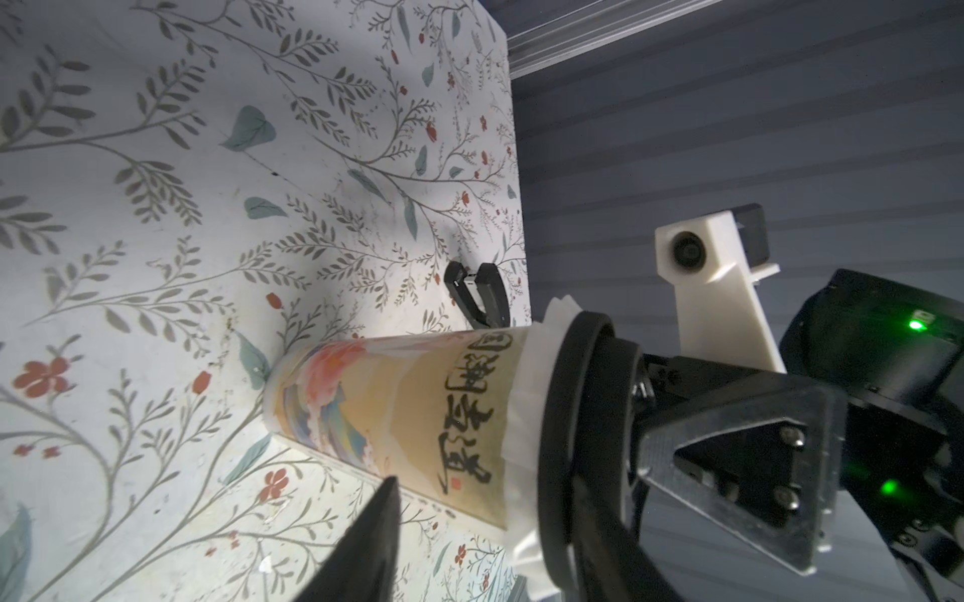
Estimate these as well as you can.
**How much lateral travel brings the tool tip in line with the leak-proof paper @ 526,417?**
right by 1.3 cm

**How far forward of the tool tip is the leak-proof paper @ 526,417, along the tool axis?**
1.0 cm

**vertical offset, wrist-cam image, gripper line to the leak-proof paper @ 526,417**
up by 1.7 cm

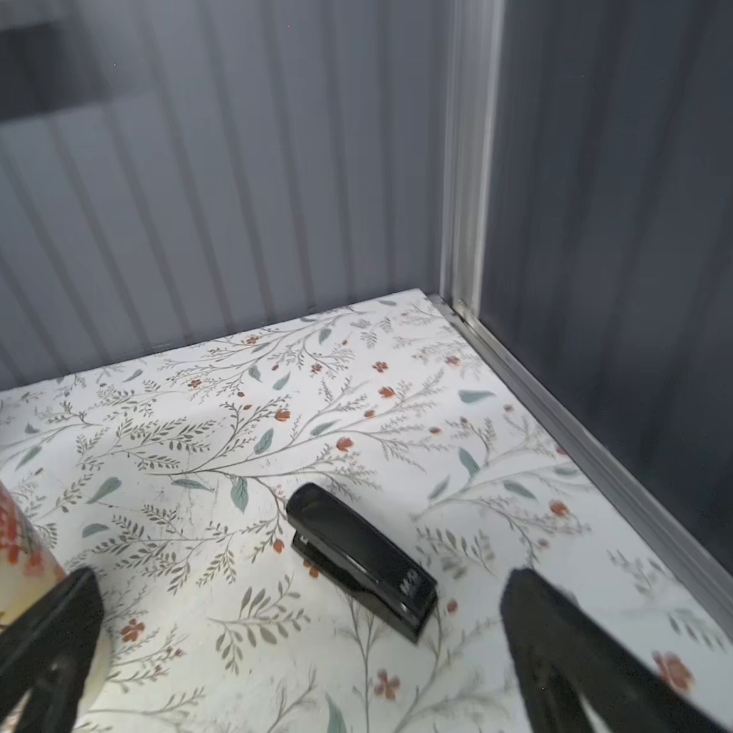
**How much lateral travel brings the tool tip in line with the glossy black plastic stapler @ 360,562?
a. right by 2.8 cm
b. left by 2.8 cm**
a. right by 2.8 cm

**How far forward of the tool tip is the glossy black plastic stapler @ 360,562, along the tool axis?
a. 6.9 cm
b. 10.5 cm**
b. 10.5 cm

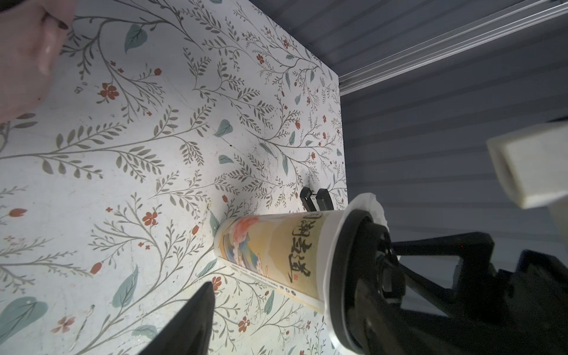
**How much lateral travel brings the tool tip in line with the cream cup @ 270,255?**
left by 1.1 cm

**How far forward of the tool tip is the cream cup @ 270,255, along the tool axis?
a. 3.2 cm
b. 1.6 cm
c. 6.3 cm
d. 0.8 cm**
c. 6.3 cm

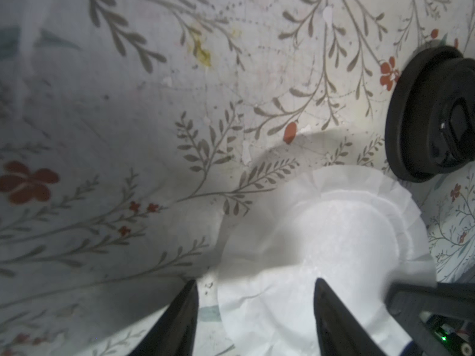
**How much lateral travel brings the tool tip in line with the loose black lid?
a. left by 11.1 cm
b. right by 11.1 cm**
b. right by 11.1 cm

**How far forward of the tool tip is the loose black lid, along the tool axis?
a. 2.9 cm
b. 13.9 cm
c. 1.3 cm
d. 6.4 cm**
d. 6.4 cm

